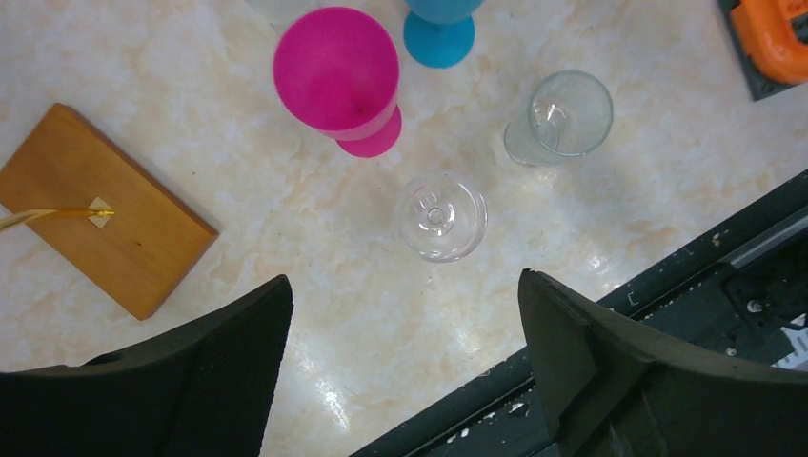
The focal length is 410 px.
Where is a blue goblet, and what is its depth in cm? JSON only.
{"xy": [430, 43], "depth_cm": 42.5}
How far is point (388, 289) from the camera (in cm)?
44.0
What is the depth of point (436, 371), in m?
0.44
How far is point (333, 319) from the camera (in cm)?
44.2
